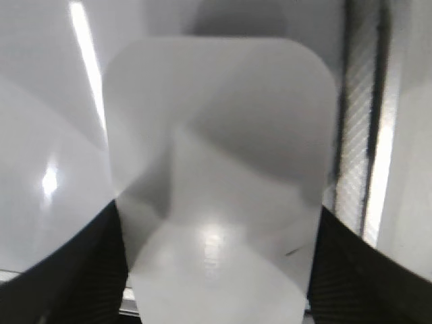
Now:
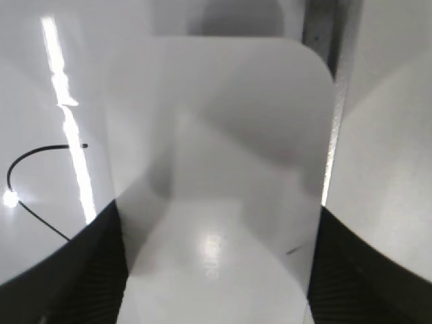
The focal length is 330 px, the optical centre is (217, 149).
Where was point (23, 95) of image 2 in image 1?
out of view
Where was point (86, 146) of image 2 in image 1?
out of view
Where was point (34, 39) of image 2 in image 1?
out of view
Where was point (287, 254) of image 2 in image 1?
moved
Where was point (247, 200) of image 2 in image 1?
out of view
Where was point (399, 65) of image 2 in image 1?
out of view
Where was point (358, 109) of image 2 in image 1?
out of view
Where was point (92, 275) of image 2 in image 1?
on the gripper
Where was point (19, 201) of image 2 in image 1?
out of view
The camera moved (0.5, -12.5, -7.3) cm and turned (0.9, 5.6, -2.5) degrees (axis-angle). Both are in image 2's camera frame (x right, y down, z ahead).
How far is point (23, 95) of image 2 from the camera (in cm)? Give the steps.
Match in image 1: out of view, so can't triangulate
Depth by eye ~ 14.1 cm
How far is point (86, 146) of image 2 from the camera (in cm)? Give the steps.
Match in image 1: out of view, so can't triangulate
Depth by eye ~ 14.9 cm
